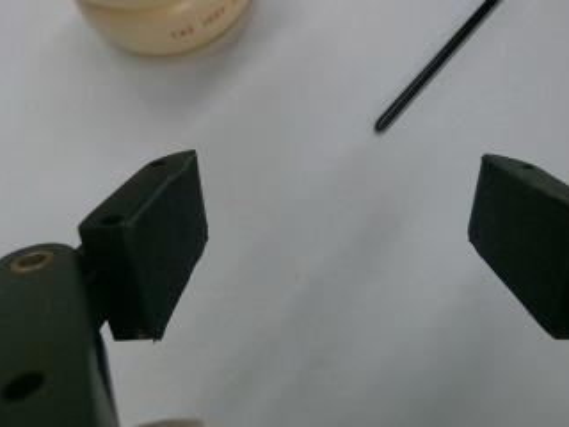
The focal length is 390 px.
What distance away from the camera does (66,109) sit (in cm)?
22.6

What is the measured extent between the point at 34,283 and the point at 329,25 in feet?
0.662

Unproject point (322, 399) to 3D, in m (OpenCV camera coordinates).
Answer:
(0.016, 0.078, 0.160)

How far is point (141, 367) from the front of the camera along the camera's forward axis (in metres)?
0.176

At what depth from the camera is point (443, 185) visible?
0.588 ft

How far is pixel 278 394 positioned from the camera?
16.3 cm

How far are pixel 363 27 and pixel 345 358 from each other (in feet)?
0.574

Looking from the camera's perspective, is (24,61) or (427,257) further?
(24,61)

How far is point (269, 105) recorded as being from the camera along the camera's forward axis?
0.207m

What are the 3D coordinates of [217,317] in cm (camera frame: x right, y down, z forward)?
(-3.0, 4.7, 17.7)

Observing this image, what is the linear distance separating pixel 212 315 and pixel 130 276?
105 millimetres

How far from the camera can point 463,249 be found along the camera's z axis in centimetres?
16.9

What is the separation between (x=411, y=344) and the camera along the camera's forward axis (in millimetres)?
161

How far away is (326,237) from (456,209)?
6.2 cm

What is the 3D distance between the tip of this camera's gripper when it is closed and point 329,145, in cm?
9.3

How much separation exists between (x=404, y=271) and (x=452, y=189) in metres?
0.046

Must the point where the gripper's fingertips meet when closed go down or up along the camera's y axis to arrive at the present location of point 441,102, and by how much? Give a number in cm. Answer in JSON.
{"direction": "up", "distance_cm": 5.3}

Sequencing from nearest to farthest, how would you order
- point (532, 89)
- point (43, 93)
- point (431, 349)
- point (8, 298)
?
point (8, 298) → point (431, 349) → point (532, 89) → point (43, 93)

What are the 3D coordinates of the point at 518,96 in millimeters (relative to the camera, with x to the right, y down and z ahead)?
(119, -60, 187)

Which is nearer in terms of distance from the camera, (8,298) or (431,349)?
(8,298)

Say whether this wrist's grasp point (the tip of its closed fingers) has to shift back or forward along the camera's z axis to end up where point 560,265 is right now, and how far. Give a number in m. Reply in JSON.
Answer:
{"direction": "back", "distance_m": 0.034}

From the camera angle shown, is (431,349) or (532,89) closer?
(431,349)

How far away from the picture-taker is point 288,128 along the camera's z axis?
0.659ft

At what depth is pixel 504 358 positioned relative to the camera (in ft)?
0.503

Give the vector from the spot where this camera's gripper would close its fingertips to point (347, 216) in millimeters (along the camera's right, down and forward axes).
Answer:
(16, 6, 75)

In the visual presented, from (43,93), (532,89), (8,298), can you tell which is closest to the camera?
(8,298)

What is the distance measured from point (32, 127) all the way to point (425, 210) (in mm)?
216
